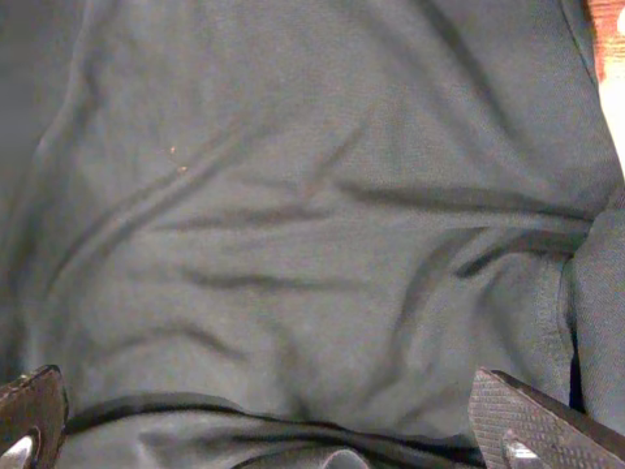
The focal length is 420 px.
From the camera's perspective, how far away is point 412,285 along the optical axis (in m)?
0.232

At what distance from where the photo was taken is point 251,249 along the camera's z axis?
0.248 meters

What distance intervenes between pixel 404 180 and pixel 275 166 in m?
0.071

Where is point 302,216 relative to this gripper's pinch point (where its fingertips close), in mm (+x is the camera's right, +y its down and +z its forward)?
(2, -44, 145)

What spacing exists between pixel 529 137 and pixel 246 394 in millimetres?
211

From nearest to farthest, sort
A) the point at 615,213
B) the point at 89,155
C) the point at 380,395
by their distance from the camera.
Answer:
the point at 615,213 → the point at 380,395 → the point at 89,155

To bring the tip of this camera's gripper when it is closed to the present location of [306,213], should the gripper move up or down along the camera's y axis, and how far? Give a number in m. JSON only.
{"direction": "up", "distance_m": 0.047}

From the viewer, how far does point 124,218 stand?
26.3 cm

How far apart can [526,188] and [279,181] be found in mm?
127

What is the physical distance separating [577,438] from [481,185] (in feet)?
0.549

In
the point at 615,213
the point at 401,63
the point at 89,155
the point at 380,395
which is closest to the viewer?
the point at 615,213

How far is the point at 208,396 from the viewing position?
0.864 ft

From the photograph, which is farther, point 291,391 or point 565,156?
point 291,391

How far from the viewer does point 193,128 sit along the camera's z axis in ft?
0.811

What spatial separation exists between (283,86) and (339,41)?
0.124 feet

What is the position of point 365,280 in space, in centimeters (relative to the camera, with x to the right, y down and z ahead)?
(2.8, 2.5, 23.7)

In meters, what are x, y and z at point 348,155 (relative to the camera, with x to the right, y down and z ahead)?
(0.019, -0.043, 0.231)

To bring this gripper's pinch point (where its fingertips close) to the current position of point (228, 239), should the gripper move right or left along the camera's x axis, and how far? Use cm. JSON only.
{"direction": "left", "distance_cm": 4.2}

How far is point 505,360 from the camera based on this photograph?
0.224 m

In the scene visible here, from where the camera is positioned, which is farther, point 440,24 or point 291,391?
point 291,391

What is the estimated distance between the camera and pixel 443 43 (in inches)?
8.51

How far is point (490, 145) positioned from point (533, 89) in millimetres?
32

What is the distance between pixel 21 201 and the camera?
27.8 cm

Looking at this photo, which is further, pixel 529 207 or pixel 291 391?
pixel 291 391

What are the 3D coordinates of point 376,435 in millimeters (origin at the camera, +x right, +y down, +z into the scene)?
(36, 115, 245)

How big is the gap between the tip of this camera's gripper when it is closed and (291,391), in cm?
16.9

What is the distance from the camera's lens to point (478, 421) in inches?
3.79
